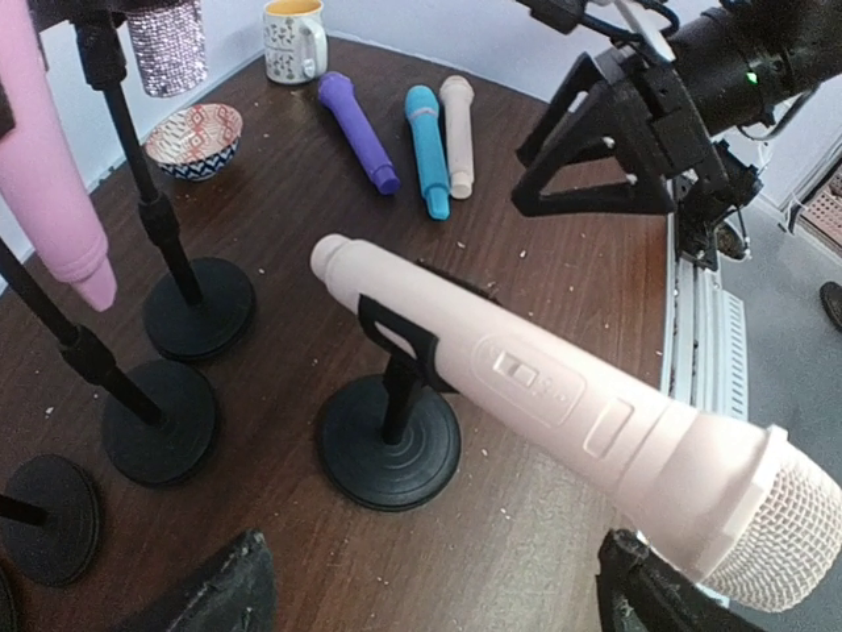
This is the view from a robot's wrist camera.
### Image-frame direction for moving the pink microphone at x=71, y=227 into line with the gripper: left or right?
Right

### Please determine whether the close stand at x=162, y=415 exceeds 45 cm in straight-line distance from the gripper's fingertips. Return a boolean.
False

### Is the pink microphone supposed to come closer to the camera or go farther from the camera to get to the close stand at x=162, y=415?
Farther

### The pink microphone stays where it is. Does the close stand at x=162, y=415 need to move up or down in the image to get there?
Up

